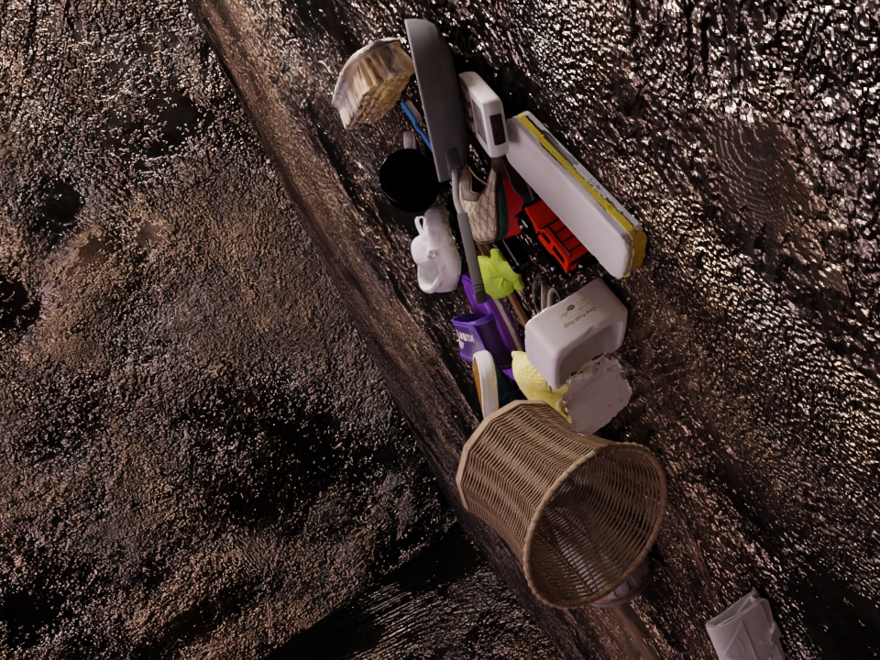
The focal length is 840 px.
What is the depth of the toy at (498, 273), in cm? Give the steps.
Opposite edges: (489, 250), (509, 295)
True size across the line of sight ~ 6.9 cm
Size in pixels = sqrt((509 - 489)**2 + (295 - 250)**2) = 49 px
Depth = focal length * true size / size in pixels = 840 * 6.9 / 49 = 118.3 cm
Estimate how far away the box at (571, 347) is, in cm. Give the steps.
Opposite edges: (592, 280), (591, 434)
True size across the line of sight ~ 17.6 cm
Size in pixels = sqrt((592 - 591)**2 + (434 - 280)**2) = 154 px
Depth = focal length * true size / size in pixels = 840 * 17.6 / 154 = 96.0 cm
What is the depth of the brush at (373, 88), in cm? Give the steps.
Opposite edges: (335, 108), (410, 56)
True size across the line of sight ~ 12.6 cm
Size in pixels = sqrt((410 - 335)**2 + (108 - 56)**2) = 91 px
Depth = focal length * true size / size in pixels = 840 * 12.6 / 91 = 116.3 cm
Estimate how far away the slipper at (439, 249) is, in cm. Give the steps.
Opposite edges: (430, 207), (450, 292)
True size across the line of sight ~ 13.9 cm
Size in pixels = sqrt((450 - 430)**2 + (292 - 207)**2) = 87 px
Depth = focal length * true size / size in pixels = 840 * 13.9 / 87 = 134.2 cm
